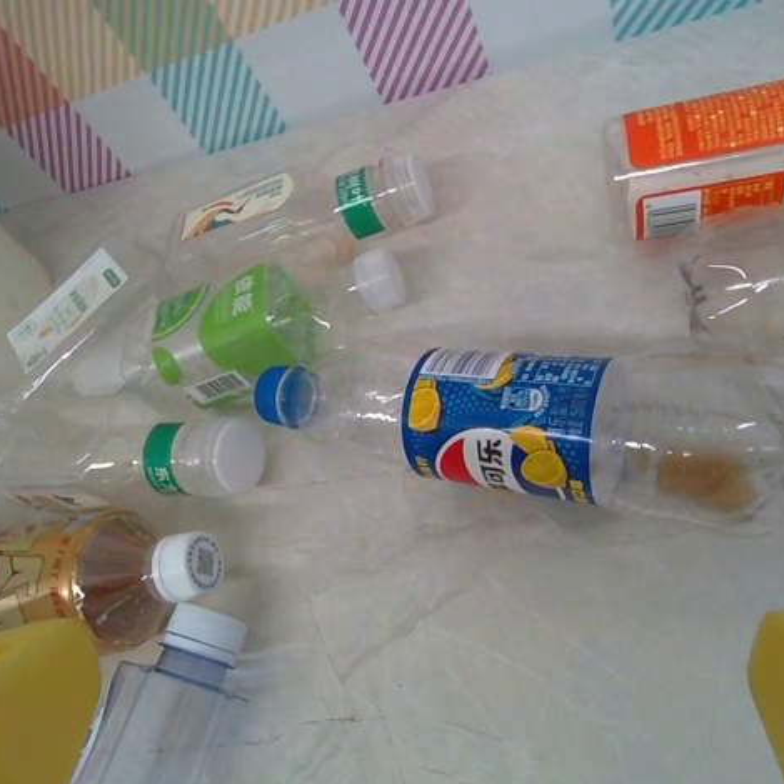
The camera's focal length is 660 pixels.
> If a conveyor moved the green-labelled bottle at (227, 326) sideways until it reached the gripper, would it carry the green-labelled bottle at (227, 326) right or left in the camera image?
right
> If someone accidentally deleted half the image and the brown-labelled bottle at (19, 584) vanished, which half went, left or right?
left
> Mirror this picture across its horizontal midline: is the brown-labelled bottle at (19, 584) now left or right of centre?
left
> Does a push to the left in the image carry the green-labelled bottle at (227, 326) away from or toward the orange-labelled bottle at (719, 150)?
away from
